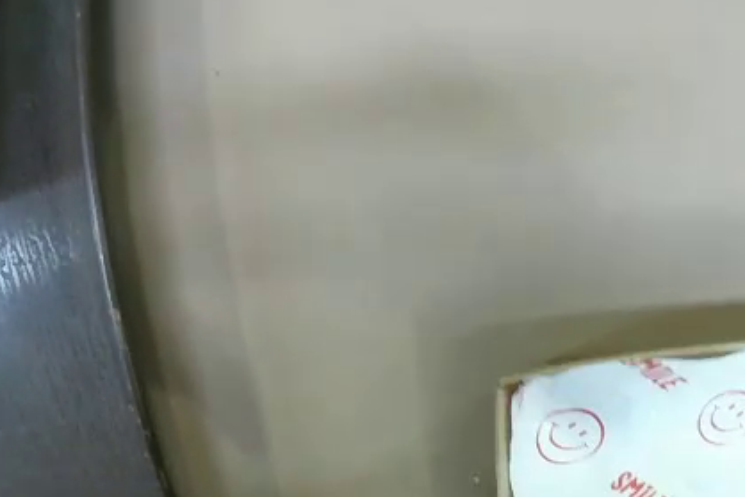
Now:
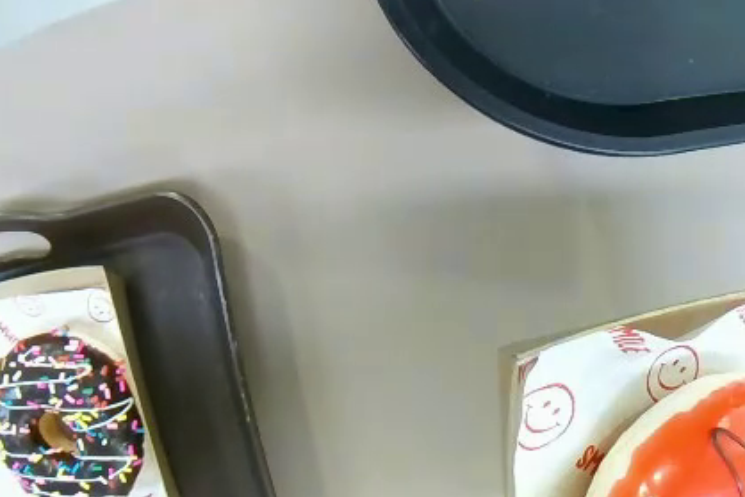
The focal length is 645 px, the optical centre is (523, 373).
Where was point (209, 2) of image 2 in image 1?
out of view
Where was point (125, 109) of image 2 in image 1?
out of view
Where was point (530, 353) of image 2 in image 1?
moved
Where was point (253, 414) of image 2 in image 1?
out of view
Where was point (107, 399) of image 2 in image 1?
out of view
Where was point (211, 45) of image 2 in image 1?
out of view
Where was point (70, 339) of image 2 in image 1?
out of view
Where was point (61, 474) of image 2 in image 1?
out of view
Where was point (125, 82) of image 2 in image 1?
out of view
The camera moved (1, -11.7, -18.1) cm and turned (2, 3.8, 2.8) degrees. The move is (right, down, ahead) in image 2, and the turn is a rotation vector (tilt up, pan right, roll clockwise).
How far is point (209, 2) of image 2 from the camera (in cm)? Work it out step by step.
In image 1: out of view, so can't triangulate
Depth ~ 24.0 cm
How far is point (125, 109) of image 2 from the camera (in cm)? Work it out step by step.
In image 1: out of view, so can't triangulate
Depth ~ 24.9 cm
